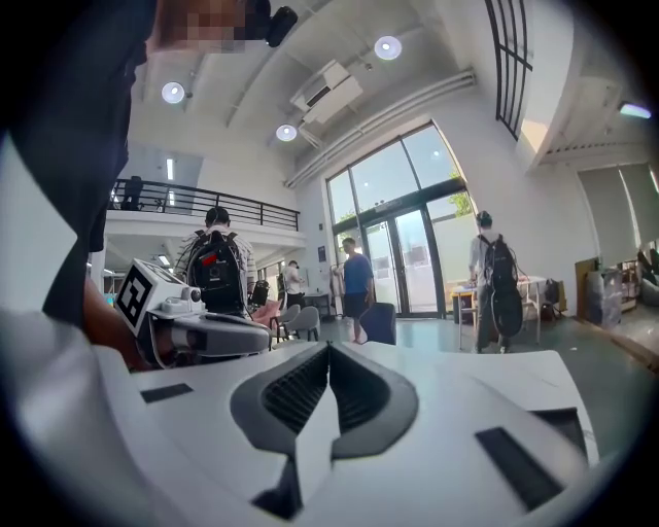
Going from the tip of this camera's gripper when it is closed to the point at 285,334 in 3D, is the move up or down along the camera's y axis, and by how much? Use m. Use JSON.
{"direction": "down", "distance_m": 0.759}

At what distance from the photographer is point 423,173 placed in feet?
9.289

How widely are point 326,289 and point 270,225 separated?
2.499 metres

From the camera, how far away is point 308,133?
11.970ft

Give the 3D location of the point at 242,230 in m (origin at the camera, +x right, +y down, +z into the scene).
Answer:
(-2.171, -0.853, 3.437)

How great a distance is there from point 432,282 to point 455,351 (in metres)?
1.623

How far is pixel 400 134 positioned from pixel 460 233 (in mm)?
2867

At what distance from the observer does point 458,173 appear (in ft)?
7.645

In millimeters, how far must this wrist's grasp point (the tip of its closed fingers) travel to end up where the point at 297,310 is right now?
2169

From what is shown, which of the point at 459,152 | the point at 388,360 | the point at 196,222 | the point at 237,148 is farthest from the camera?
the point at 237,148

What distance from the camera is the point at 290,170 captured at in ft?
16.488

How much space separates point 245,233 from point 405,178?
4.021 meters

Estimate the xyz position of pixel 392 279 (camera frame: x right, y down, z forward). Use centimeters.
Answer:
(139.3, 33.1, 338.4)

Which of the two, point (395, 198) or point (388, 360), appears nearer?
point (388, 360)

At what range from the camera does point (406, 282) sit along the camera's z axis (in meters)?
3.193

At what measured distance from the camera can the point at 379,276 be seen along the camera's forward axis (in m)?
3.597

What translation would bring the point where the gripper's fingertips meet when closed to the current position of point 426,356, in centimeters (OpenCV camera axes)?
(33.2, 26.0, 32.9)

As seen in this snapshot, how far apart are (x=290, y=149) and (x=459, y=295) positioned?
610.3 centimetres

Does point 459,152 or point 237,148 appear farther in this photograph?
point 237,148

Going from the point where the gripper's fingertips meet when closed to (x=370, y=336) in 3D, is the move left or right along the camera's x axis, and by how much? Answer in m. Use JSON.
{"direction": "right", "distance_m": 0.364}

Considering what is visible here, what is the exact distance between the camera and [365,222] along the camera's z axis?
12.431 ft

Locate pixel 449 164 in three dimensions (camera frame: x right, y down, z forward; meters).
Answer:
(2.456, -2.104, 2.432)

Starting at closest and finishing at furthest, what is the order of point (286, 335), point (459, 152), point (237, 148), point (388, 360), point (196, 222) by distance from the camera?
point (388, 360), point (286, 335), point (459, 152), point (196, 222), point (237, 148)

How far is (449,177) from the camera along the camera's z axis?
248.0 centimetres

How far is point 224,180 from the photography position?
3.530 metres

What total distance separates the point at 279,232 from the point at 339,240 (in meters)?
1.698

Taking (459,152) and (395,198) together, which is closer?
(459,152)
